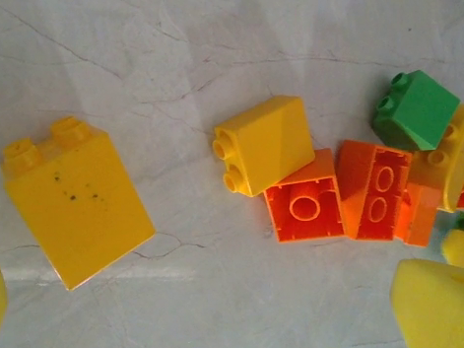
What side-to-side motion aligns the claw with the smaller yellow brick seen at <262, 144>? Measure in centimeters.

Maybe 2.8cm right.

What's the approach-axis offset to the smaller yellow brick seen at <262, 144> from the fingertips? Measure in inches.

About 3.0in.

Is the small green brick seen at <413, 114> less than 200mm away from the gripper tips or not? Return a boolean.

True

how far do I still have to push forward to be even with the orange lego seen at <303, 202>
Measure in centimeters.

7.7cm along the approach axis.

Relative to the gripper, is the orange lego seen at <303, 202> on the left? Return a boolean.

False

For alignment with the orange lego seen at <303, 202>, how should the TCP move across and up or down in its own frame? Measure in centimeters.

It's 4.9cm right and 3.3cm down in the gripper's frame.

